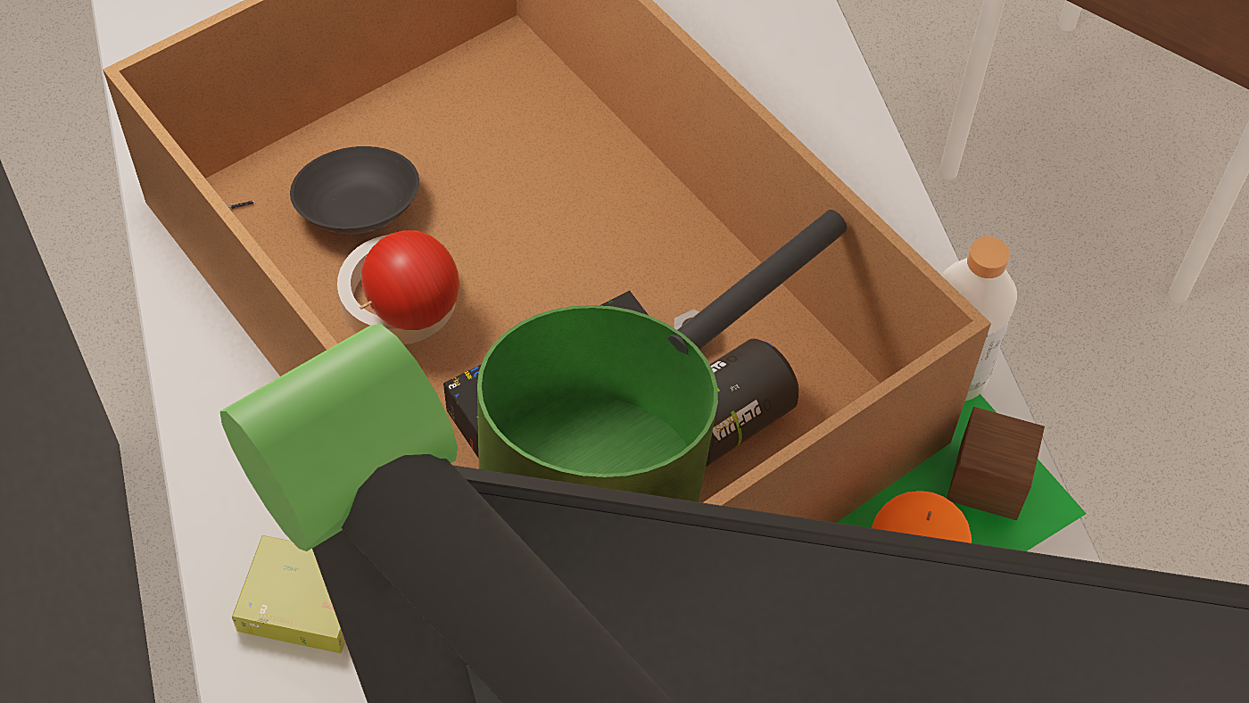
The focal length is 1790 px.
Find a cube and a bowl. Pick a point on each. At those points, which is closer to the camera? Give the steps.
Cube: at (996, 463), depth ≈ 136.6 cm
Bowl: at (355, 189), depth ≈ 156.4 cm
Comparison: 136.6 < 156.4
Answer: cube
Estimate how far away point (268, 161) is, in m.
1.584
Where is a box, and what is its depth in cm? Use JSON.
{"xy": [287, 599], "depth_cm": 132.4}
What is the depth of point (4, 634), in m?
1.394
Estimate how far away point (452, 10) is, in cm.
162.5
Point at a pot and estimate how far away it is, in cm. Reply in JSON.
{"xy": [619, 386], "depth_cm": 136.7}
